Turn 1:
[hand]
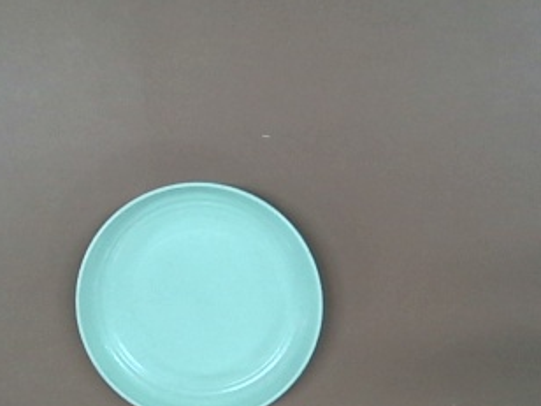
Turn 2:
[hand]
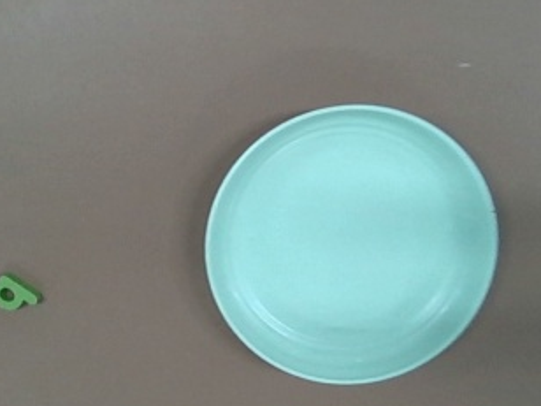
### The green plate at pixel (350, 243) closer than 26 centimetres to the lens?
no

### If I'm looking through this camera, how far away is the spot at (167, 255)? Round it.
approximately 49 centimetres

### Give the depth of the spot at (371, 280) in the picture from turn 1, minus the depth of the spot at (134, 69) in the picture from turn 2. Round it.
10 centimetres

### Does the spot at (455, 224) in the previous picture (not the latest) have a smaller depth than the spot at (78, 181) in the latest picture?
no

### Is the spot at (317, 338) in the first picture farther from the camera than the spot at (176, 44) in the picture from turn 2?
yes

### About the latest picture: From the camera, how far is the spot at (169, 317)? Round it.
approximately 50 centimetres

